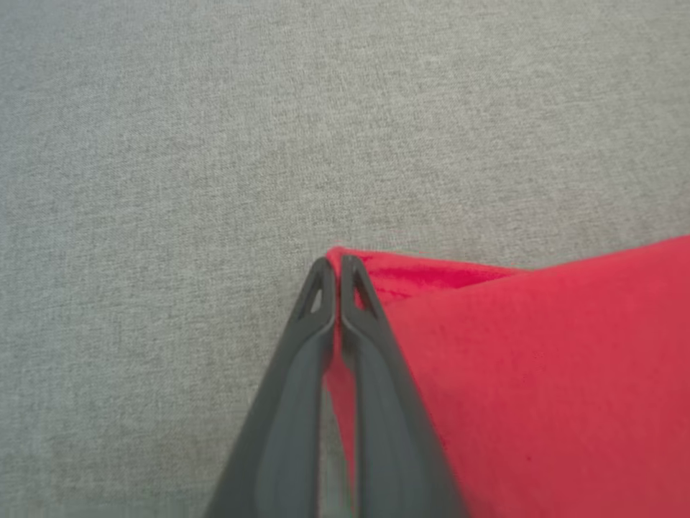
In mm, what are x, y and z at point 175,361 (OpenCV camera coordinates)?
(-61, 37, 124)

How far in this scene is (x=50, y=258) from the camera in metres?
0.14

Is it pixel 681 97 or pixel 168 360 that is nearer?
pixel 168 360

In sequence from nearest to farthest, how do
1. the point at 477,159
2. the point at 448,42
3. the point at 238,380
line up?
the point at 238,380
the point at 477,159
the point at 448,42

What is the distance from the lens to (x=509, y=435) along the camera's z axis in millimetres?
115

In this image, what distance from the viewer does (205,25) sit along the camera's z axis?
17.3cm

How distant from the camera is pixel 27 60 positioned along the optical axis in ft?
0.56

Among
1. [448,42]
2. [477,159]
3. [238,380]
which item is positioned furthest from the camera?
[448,42]

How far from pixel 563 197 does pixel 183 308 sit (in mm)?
155

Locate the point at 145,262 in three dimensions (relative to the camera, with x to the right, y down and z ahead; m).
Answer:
(-0.079, 0.001, 0.134)

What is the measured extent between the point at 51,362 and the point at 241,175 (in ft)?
0.34

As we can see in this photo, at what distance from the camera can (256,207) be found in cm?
14.0

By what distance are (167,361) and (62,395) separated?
0.04 metres

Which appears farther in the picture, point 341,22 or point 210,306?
point 341,22

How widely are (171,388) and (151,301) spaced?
0.110 feet

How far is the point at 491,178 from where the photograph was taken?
0.14m

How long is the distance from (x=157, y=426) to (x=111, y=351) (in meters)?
0.03

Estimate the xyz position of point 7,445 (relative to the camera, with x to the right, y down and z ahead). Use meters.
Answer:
(-0.123, 0.069, 0.117)

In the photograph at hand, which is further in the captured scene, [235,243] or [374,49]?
[374,49]

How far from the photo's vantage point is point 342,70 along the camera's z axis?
161 mm

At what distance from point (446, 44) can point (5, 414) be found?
0.24m

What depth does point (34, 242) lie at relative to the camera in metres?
0.14

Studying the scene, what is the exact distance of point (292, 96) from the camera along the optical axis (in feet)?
0.51
